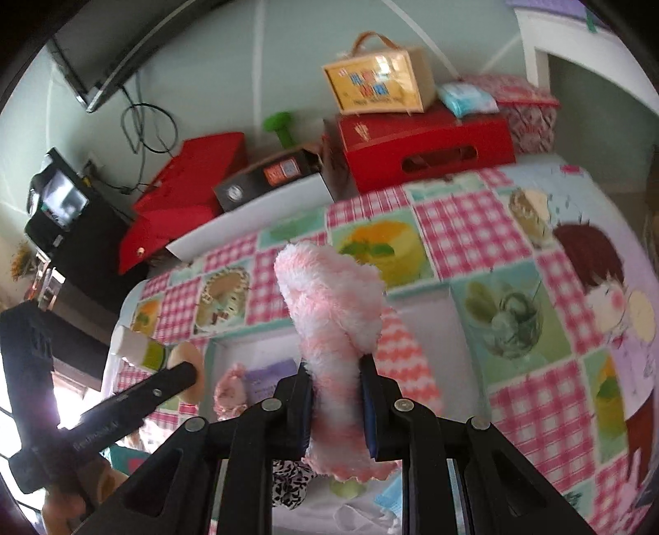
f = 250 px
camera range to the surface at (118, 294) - 63.1 cm
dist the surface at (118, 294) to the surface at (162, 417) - 60.5 cm
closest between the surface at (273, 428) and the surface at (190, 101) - the surface at (273, 428)
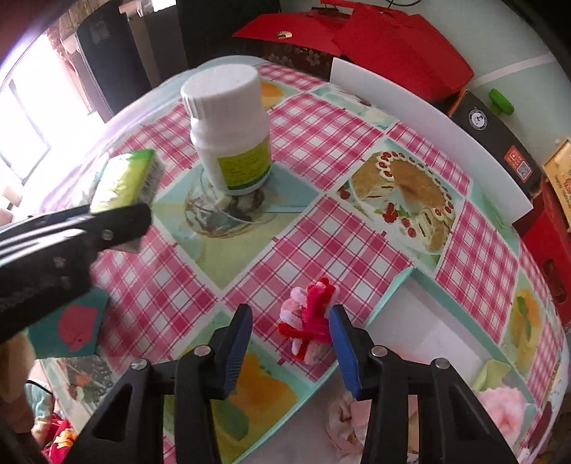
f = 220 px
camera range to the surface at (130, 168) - 10.2 cm
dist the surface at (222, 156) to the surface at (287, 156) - 8.6 cm
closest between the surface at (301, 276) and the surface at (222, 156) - the surface at (222, 156)
